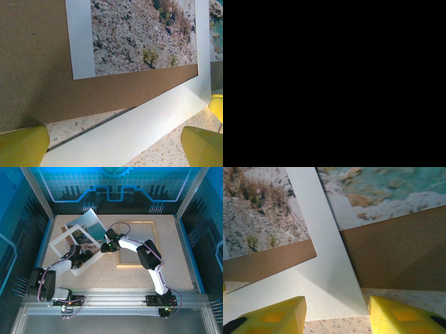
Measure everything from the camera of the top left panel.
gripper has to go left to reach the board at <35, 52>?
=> Yes
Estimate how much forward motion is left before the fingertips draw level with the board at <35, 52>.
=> 1.2 cm
